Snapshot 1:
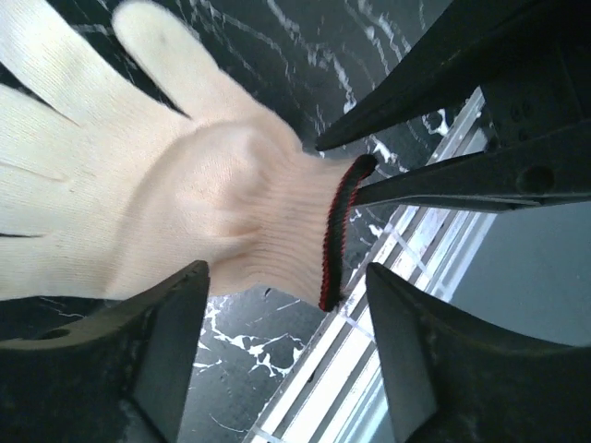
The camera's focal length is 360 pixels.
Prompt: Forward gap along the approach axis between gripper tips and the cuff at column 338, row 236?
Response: 0.7 cm

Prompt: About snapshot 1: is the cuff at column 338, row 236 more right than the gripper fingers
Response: yes

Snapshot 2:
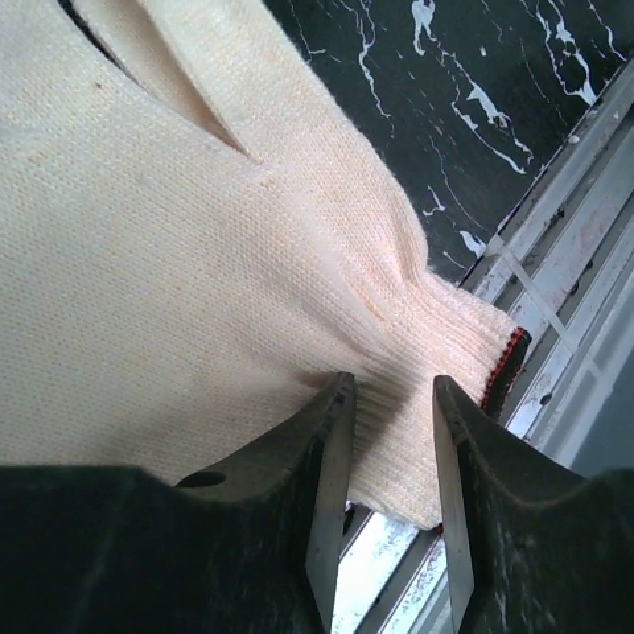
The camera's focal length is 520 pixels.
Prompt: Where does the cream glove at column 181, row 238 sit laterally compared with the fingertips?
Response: left 5.4 cm

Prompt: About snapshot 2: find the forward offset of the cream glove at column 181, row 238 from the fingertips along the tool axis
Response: 1.8 cm

